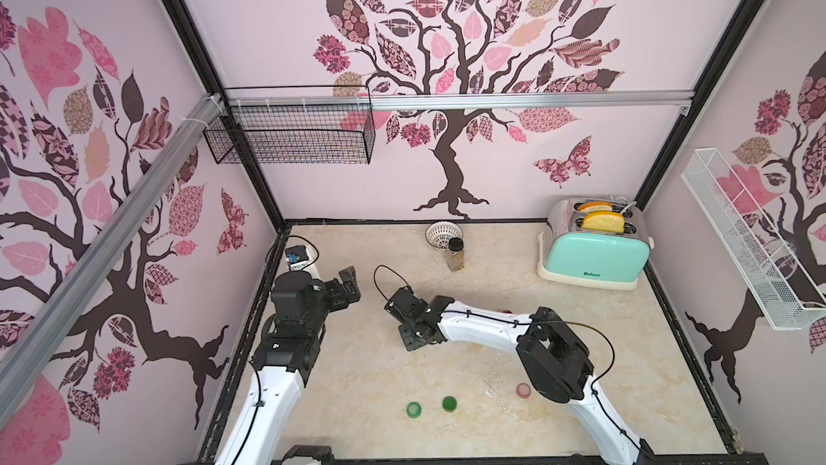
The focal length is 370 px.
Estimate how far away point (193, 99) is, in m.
0.860
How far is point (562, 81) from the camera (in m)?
0.927
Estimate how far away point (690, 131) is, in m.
0.986
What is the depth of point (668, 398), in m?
0.864
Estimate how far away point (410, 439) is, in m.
0.815
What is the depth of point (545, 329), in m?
0.612
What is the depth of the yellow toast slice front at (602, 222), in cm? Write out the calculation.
True size ≈ 10.7 cm
Opposite edges: (581, 222), (624, 222)
Size in the image = 624 - 581 = 43 px
Depth = focal length * true size / size in the image = 370 * 10.7 / 43 = 92.1 cm
